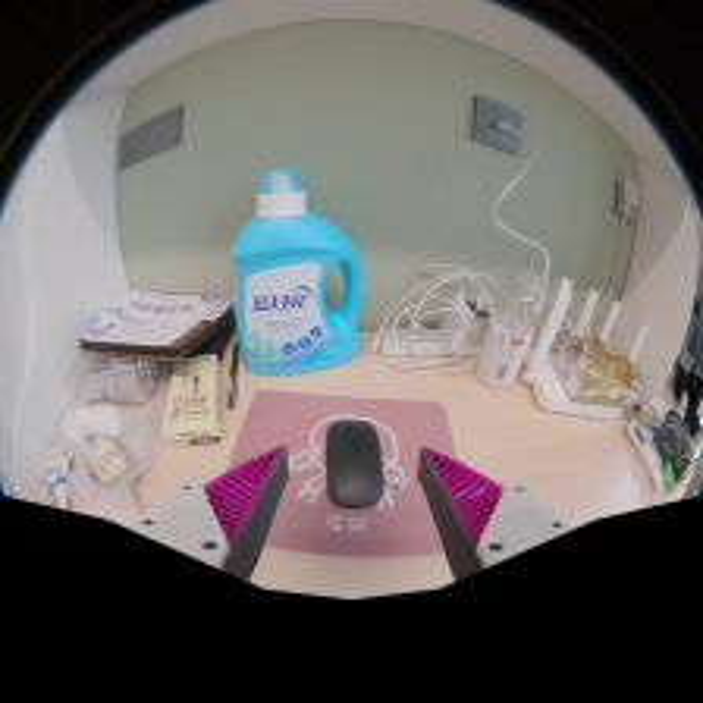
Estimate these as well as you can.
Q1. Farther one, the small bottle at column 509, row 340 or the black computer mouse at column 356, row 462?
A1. The small bottle, I'd say.

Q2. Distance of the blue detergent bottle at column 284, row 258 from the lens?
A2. That's 11.7 inches.

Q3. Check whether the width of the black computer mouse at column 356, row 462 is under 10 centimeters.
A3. yep

